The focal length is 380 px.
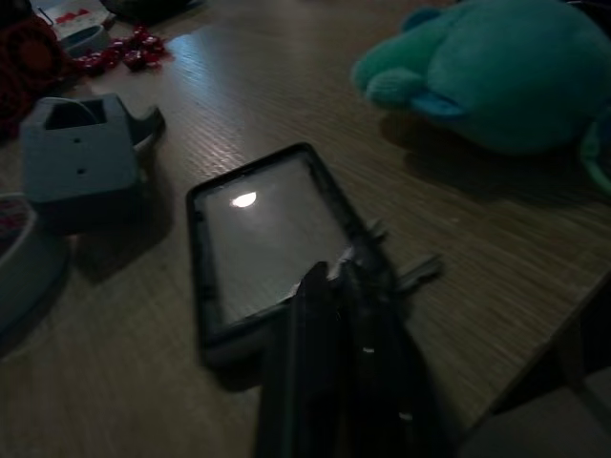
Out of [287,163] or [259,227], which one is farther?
[287,163]

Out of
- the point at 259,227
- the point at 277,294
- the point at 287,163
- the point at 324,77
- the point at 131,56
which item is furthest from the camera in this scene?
the point at 131,56

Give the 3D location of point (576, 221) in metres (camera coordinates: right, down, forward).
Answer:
(0.089, -0.003, 0.123)

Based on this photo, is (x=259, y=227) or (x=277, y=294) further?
(x=259, y=227)

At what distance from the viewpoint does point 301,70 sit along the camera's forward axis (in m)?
0.26

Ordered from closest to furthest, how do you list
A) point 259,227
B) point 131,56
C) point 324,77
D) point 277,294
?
1. point 277,294
2. point 259,227
3. point 324,77
4. point 131,56

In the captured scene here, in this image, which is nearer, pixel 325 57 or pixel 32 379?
pixel 32 379

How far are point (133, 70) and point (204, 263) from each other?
0.30 meters

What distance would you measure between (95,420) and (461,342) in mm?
117

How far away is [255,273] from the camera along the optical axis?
145mm

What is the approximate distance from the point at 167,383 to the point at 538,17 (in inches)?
6.78

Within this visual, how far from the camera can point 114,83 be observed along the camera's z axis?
357 millimetres

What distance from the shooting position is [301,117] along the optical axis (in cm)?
21.5

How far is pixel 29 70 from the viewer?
1.228 ft

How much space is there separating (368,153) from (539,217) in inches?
3.06

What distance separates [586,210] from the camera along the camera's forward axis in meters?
0.12

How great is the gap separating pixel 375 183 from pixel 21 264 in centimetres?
15.6

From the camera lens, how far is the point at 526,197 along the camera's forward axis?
13.5cm

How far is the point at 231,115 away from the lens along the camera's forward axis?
9.48 inches

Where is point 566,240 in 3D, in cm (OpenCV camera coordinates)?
(8.3, 0.3, 11.9)

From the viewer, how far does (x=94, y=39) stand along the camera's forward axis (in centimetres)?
42.7

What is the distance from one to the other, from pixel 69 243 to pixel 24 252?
28 mm

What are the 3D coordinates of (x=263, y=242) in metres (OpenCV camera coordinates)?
(-0.018, 0.004, 0.155)
